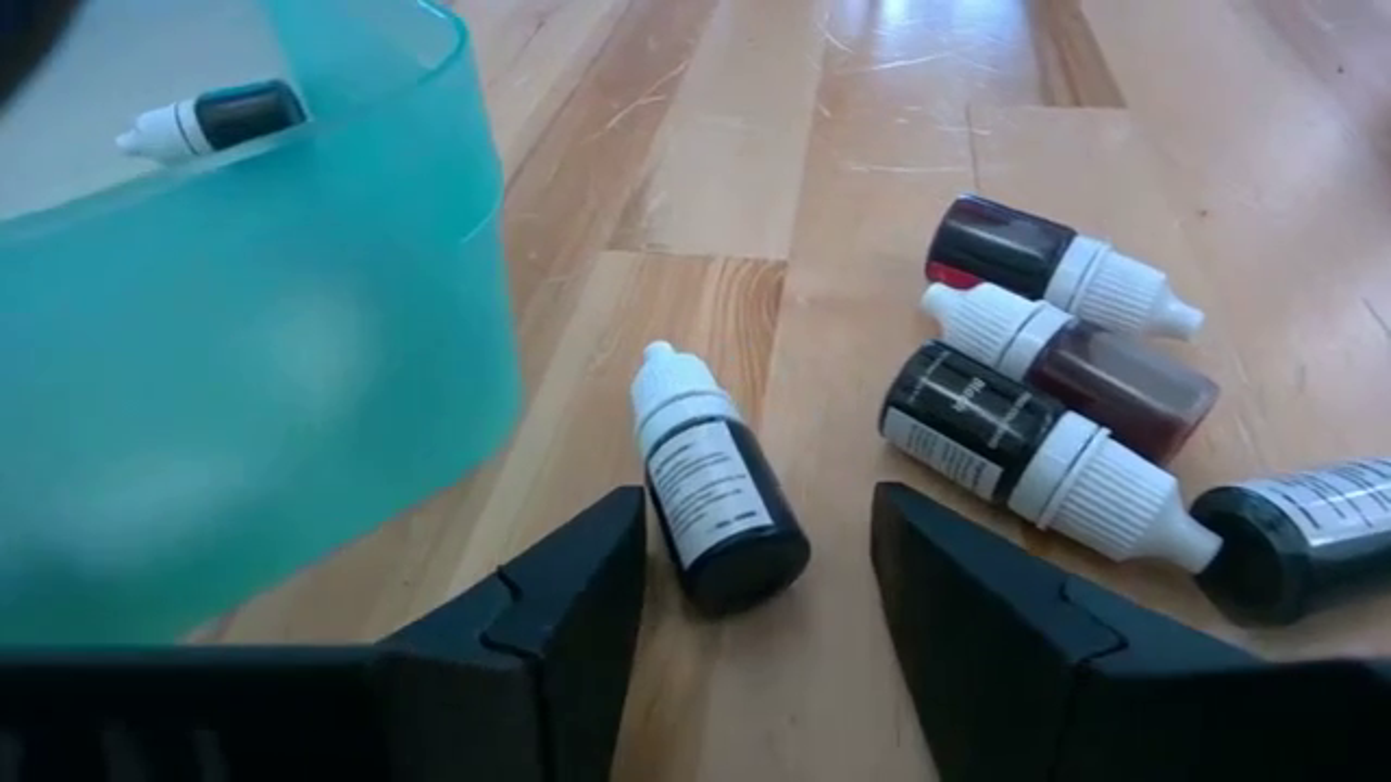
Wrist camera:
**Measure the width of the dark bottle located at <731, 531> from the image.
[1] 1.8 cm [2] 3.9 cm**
[1]

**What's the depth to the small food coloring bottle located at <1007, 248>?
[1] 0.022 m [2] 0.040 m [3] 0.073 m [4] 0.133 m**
[4]

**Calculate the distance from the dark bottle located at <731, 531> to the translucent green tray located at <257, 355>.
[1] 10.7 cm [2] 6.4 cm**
[2]

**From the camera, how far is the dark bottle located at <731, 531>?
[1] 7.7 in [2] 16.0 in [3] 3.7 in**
[3]

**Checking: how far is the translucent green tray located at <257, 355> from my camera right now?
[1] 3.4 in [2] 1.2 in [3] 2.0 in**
[1]

